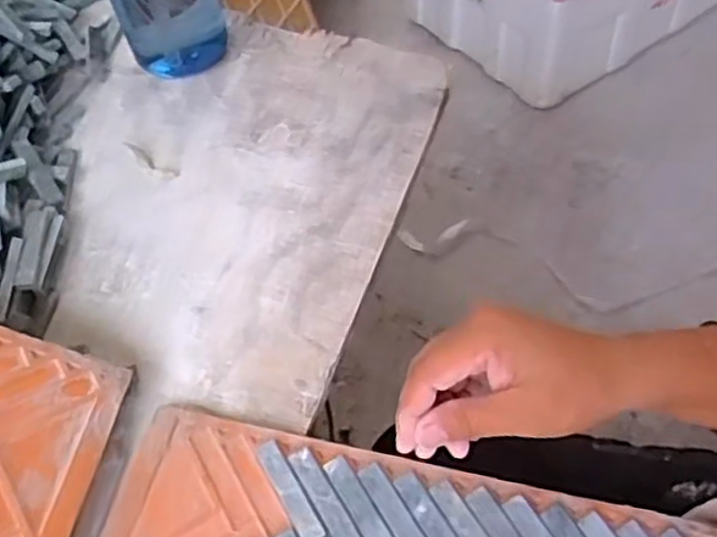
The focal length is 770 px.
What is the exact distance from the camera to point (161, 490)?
1.475 feet

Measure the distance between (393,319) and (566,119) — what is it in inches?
17.77

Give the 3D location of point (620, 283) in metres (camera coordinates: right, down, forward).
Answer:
(0.349, 0.018, 1.028)

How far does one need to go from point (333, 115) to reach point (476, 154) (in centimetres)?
60.8

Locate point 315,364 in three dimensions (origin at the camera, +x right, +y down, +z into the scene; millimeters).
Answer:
(-27, 60, 495)

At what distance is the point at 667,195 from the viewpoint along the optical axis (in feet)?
3.62

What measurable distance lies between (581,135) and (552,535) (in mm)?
865

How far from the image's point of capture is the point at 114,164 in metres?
0.59

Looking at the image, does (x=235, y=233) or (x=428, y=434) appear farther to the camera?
(x=235, y=233)

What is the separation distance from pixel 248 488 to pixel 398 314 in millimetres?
589

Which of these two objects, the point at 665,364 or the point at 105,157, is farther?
the point at 105,157

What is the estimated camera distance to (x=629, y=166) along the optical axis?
3.732 ft

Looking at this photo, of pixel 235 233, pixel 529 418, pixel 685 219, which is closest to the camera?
pixel 529 418

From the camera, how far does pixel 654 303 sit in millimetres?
1013

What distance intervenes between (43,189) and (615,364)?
413 mm

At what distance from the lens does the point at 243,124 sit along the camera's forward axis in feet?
2.03

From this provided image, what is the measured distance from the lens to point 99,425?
1.465ft

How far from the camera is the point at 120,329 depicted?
0.52 metres

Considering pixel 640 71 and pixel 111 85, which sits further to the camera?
pixel 640 71

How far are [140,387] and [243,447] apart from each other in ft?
0.26

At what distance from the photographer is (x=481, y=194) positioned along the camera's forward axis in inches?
44.49

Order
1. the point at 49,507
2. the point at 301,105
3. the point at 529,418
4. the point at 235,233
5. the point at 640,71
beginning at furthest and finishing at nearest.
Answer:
the point at 640,71 > the point at 301,105 > the point at 235,233 > the point at 49,507 > the point at 529,418

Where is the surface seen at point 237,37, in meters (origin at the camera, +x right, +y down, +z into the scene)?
(-0.108, -0.207, 0.676)
